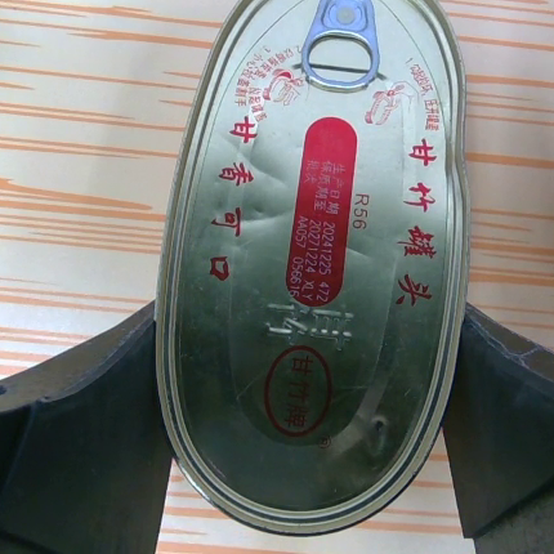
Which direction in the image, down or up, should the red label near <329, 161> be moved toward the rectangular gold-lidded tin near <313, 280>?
down
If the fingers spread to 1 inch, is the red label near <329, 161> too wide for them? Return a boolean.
False
